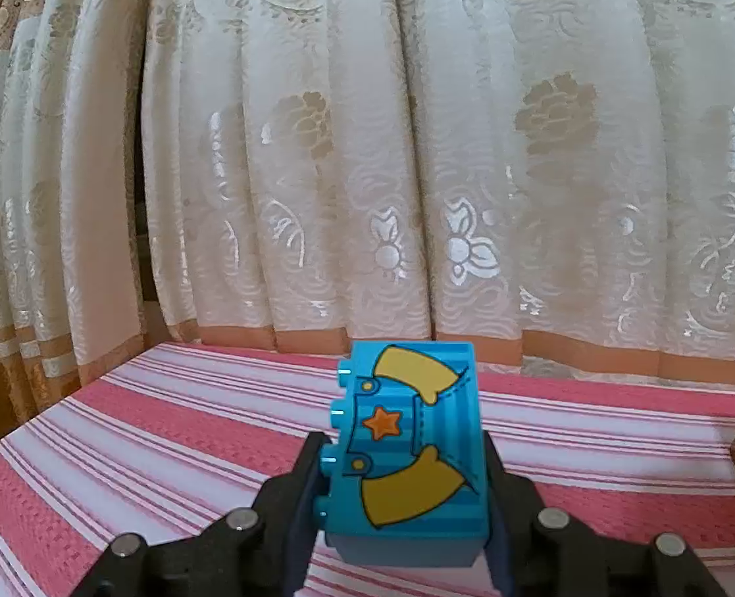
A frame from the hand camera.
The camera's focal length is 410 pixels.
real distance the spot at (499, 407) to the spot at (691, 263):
10 in
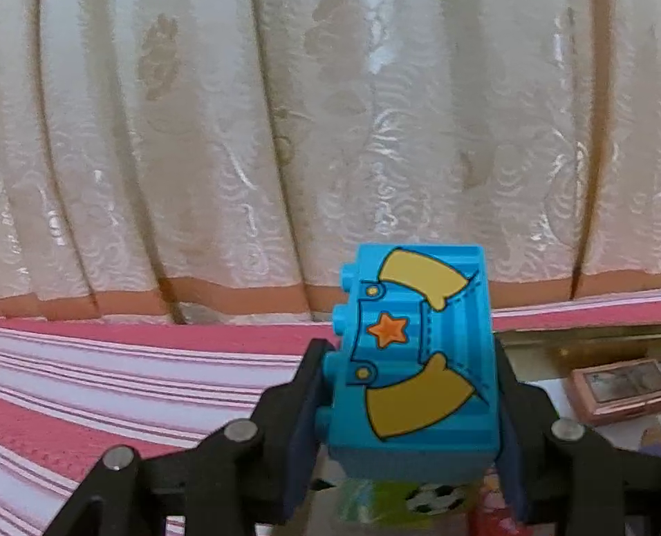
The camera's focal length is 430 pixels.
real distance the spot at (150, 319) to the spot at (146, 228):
4 in
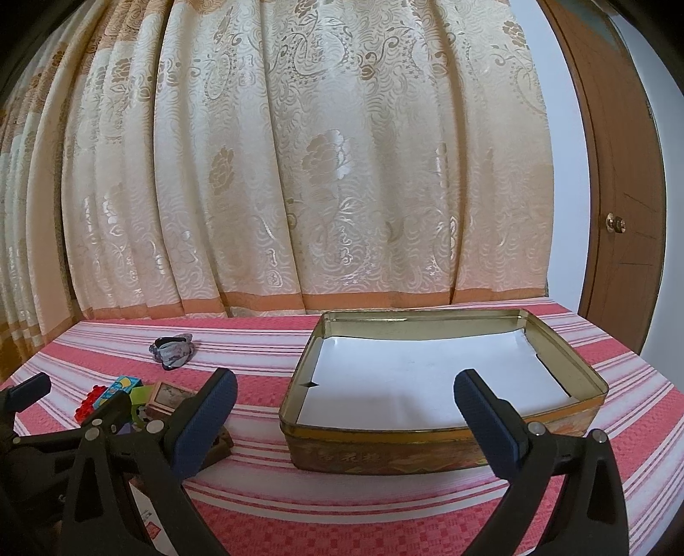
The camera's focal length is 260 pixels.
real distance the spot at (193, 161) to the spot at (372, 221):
14 in
